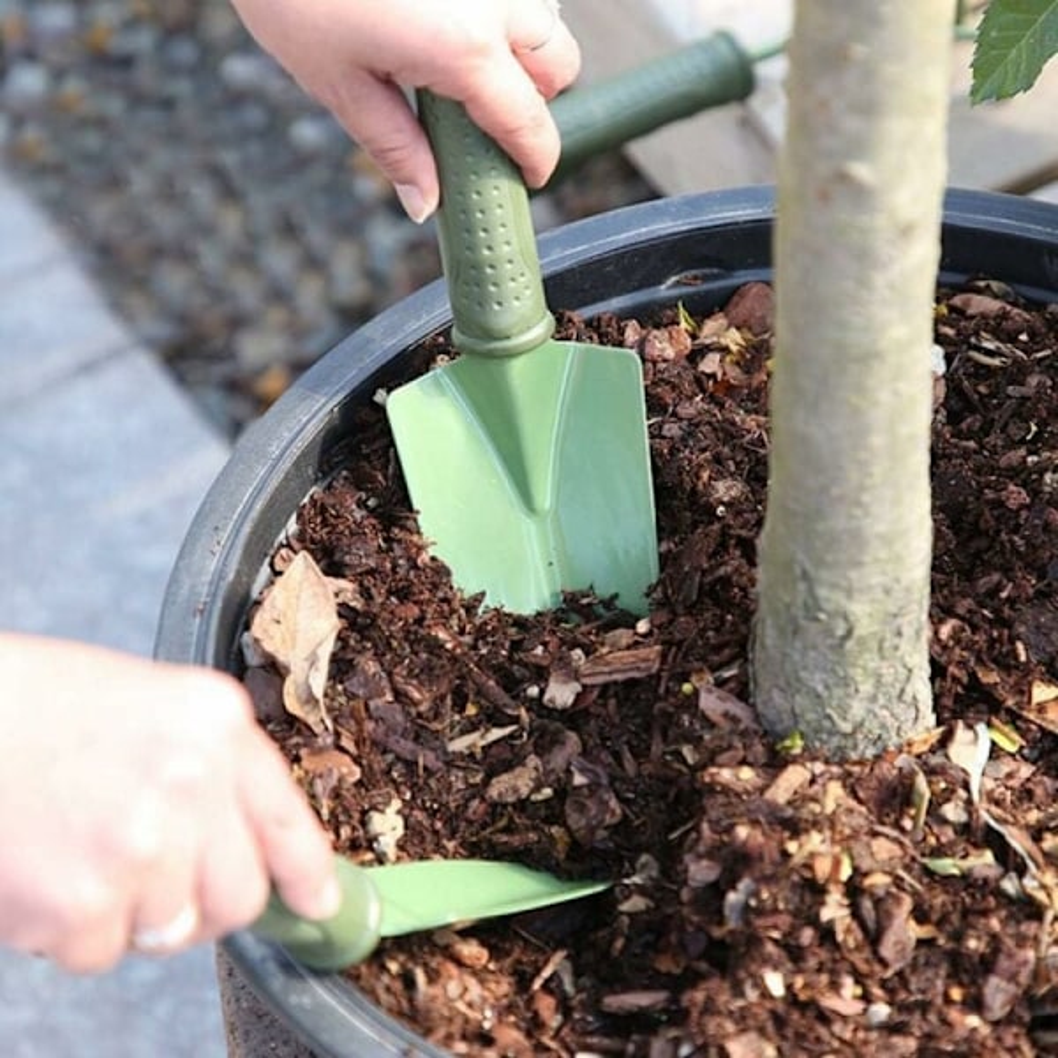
Query: Report the longest visible dimension of the dried brown leaf at (300, 637).
a: 118 mm
b: 27 mm
c: 56 mm
Result: c: 56 mm
Query: how wide would u say the green tool handle at (485, 238) is
a: 64 mm
b: 29 mm
c: 6 mm
d: 13 mm
Result: b: 29 mm
Query: How long is the silver ring on finger at (166, 933), as best you can tell?
Result: 18 mm.
Query: Can I get the width of the dried brown leaf at (300, 637)?
a: 39 mm
b: 27 mm
Result: b: 27 mm
Query: I need the width of the green plastic trowel at (521, 409).
a: 86 mm
b: 47 mm
Result: a: 86 mm
Query: For the log: distance between the green tool handle at (485, 238) and the green plastic trowel at (521, 409)?
a: 139 mm
b: 43 mm
c: 77 mm
Result: c: 77 mm
